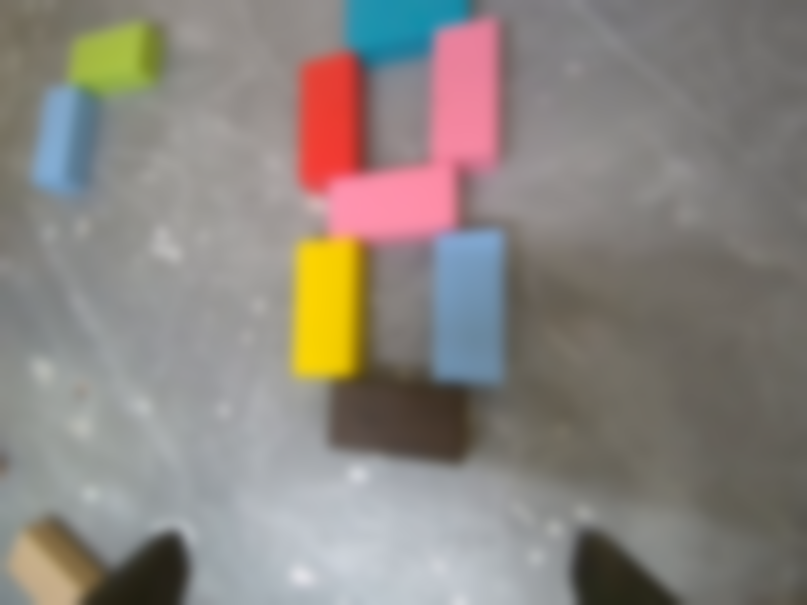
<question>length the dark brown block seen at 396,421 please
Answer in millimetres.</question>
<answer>Around 58 mm long.</answer>
